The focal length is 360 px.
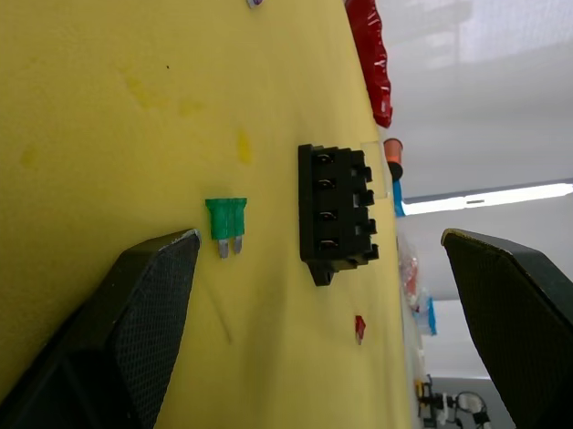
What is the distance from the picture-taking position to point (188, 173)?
0.346 ft

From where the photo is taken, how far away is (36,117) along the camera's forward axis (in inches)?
2.62

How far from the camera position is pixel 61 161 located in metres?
0.070

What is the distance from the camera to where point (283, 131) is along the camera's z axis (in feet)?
0.626

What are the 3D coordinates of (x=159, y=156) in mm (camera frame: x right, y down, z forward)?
(-34, -16, 96)

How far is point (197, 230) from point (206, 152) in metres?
0.030

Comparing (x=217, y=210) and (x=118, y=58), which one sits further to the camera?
(x=217, y=210)

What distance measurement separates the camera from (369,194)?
0.207 meters

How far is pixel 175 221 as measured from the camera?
0.320ft

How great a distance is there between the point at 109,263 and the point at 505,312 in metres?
0.082

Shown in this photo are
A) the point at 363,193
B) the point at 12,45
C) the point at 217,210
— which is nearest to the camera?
the point at 12,45

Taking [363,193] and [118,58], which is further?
[363,193]

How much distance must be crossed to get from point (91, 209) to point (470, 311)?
0.088 meters

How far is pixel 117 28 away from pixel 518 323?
110 mm

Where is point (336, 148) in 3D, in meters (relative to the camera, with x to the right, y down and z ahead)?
(0.028, -0.039, 0.208)

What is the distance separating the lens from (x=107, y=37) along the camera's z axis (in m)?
0.084

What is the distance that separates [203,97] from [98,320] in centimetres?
8.3

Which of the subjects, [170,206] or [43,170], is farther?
[170,206]

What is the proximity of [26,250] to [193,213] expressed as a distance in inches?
1.87

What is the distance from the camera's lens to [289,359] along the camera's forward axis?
15.2 cm

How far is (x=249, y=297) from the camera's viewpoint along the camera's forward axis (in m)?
0.127

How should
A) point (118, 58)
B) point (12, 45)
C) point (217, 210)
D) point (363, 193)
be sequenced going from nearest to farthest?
point (12, 45)
point (118, 58)
point (217, 210)
point (363, 193)

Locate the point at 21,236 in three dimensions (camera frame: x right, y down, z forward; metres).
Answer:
(-0.046, 0.004, 0.062)
